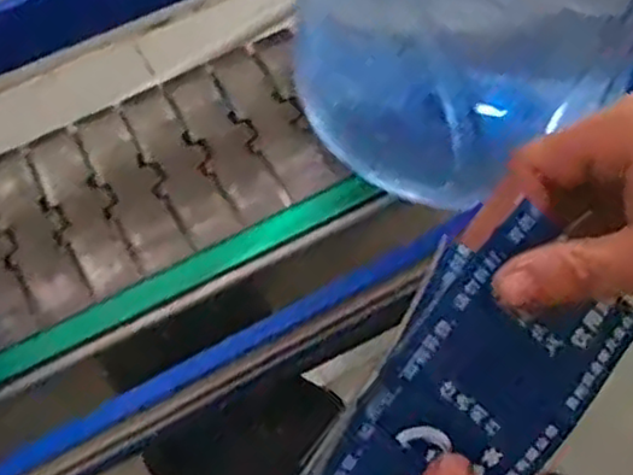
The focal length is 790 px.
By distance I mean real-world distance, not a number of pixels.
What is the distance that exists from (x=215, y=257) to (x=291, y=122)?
12.5 centimetres

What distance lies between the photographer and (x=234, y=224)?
58.2cm

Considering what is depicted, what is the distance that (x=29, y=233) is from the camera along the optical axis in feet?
1.934

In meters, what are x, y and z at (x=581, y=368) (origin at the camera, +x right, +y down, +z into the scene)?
(0.101, 0.050, 0.295)

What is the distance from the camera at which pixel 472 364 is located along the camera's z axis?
29.7cm

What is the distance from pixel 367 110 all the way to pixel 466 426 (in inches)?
11.60

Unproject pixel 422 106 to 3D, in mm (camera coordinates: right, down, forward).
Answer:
(69, -84, 510)

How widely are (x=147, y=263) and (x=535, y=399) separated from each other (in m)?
0.347

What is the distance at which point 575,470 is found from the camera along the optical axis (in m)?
1.422

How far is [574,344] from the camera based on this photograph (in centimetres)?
29.5

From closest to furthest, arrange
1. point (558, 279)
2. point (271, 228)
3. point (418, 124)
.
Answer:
point (558, 279) → point (418, 124) → point (271, 228)

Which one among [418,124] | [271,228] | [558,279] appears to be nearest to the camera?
[558,279]

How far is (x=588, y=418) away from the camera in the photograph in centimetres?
142.8

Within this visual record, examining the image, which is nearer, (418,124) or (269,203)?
(418,124)

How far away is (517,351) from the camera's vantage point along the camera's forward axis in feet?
0.973

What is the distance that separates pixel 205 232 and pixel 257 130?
3.75 inches

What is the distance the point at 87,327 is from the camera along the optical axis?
0.547 meters

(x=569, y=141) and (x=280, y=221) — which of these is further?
(x=280, y=221)

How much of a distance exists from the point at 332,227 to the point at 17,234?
0.230 m

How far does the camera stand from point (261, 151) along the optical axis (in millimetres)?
613

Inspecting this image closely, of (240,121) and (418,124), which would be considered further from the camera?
(240,121)

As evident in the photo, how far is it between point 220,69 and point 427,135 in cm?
21.1

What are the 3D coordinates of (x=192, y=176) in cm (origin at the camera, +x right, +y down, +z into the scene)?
(-9.4, -4.6, 60.9)
